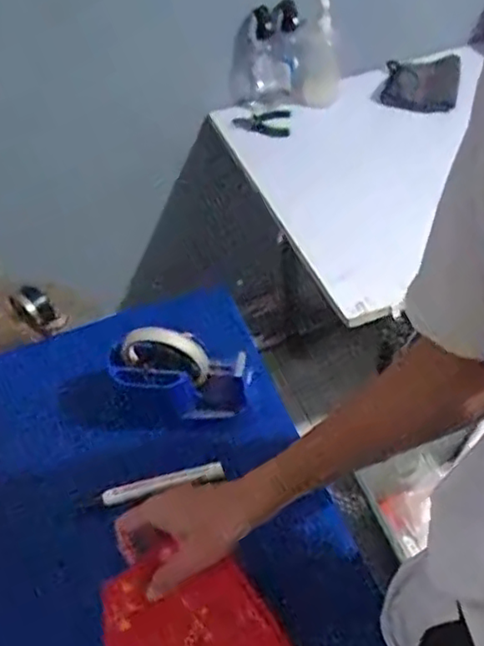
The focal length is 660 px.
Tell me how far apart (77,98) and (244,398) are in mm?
358

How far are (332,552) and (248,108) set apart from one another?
89.5cm

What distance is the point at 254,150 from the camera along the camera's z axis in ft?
3.896

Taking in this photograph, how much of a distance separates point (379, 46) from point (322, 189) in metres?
0.305

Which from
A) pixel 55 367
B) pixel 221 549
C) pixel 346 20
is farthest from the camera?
pixel 346 20

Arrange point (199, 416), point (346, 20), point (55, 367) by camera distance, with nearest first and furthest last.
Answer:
point (199, 416)
point (55, 367)
point (346, 20)

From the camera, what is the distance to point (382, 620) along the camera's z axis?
0.550 m

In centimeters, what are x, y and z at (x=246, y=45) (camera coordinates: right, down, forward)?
(0.9, -50.9, 120.1)

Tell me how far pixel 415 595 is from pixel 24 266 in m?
0.804

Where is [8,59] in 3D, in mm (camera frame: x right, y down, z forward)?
(-178, -202, 506)

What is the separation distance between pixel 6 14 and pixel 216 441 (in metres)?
0.473

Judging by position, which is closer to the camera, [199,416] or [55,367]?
[199,416]

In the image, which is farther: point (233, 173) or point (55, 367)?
point (233, 173)

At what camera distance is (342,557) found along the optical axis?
59.2cm

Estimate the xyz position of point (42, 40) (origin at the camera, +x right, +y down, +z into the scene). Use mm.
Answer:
(-151, -214, 501)

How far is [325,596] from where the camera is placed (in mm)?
579

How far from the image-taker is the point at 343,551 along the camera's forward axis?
23.36 inches

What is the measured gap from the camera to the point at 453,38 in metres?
1.332

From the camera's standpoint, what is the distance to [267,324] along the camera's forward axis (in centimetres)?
124.8

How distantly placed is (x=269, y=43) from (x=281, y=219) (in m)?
0.309

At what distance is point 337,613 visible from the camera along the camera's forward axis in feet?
1.878

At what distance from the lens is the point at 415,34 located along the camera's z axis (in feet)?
4.215

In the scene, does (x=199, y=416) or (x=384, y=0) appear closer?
(x=199, y=416)
